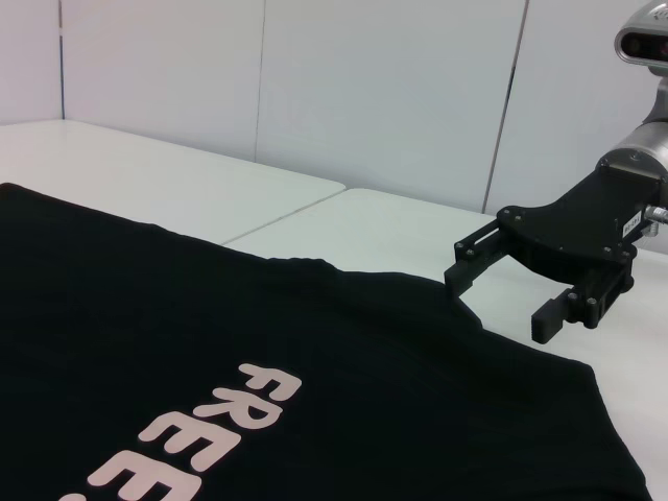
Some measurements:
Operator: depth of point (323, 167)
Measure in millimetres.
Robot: 949
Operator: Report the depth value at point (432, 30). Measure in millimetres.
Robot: 824
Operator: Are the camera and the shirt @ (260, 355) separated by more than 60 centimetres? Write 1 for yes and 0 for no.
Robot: 0
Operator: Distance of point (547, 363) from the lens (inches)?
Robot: 18.5
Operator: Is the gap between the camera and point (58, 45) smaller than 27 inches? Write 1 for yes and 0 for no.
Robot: 0
